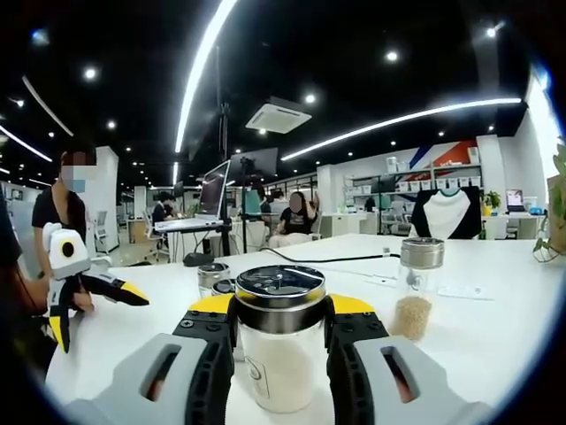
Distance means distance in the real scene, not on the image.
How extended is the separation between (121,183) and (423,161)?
9.244m

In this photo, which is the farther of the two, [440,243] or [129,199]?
[129,199]

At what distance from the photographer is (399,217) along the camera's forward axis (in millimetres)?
3793

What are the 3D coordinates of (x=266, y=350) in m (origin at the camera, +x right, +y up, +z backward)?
(-0.008, -0.076, -0.083)

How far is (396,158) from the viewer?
14.525 ft

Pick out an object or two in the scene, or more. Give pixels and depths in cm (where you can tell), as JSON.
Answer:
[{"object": "small jar", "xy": [212, 276], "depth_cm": 20.7}, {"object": "white table", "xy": [495, 328]}, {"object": "glass seasoning bottle", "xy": [276, 354]}]

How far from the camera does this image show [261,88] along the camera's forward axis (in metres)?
2.526

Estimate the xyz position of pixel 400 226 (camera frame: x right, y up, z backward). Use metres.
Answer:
(2.764, -0.311, -3.717)

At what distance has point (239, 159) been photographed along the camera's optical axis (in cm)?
198.6

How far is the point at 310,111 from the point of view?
10.642ft

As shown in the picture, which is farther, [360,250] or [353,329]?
[360,250]

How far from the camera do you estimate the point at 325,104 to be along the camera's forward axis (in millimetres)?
2976

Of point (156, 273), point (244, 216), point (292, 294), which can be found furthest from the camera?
point (244, 216)

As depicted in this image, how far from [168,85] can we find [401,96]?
3928 millimetres

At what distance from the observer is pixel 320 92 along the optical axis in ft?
8.674

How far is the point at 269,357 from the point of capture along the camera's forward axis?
0.082 m

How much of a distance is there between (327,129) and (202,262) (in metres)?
4.331

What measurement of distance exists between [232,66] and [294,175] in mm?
4186
